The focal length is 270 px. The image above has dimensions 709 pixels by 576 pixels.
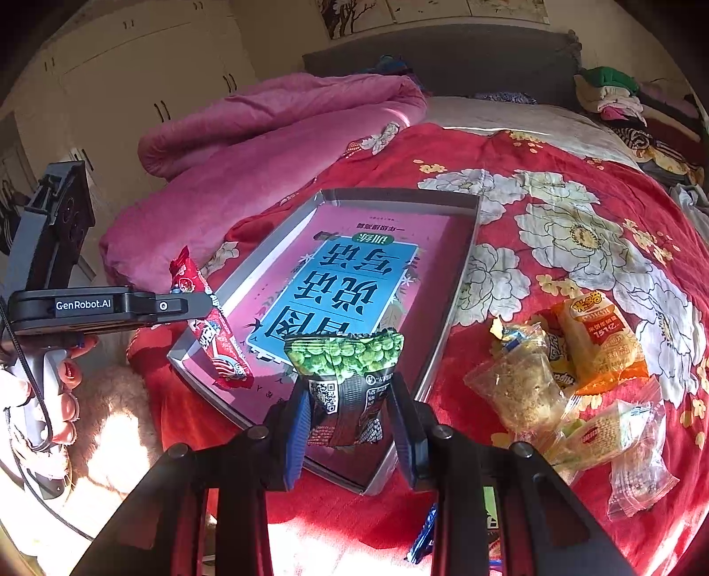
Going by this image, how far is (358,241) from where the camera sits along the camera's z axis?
0.997 ft

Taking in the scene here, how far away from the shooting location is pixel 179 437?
199mm

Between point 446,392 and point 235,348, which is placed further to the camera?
point 235,348

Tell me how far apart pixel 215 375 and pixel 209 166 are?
47.5cm

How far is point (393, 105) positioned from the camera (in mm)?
681

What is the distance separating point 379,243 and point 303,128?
1.623ft

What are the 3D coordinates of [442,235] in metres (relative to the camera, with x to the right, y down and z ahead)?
(0.097, -0.079, 0.272)

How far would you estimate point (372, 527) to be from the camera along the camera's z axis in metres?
0.122

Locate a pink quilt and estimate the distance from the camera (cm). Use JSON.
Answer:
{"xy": [266, 146], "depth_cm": 50.7}

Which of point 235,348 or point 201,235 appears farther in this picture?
point 201,235

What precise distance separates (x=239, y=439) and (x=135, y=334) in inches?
15.89

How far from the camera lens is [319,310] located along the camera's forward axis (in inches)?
9.75

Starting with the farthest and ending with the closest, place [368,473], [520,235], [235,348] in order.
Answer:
[520,235] → [235,348] → [368,473]

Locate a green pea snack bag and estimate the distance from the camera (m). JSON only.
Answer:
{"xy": [346, 377], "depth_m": 0.102}

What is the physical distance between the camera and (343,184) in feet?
1.375

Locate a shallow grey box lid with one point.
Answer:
[465, 248]

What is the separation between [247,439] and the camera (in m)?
0.074

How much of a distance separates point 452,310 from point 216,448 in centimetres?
15.8

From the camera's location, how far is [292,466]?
0.074 m

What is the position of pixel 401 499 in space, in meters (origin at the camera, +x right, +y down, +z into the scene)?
(0.030, 0.113, 0.132)
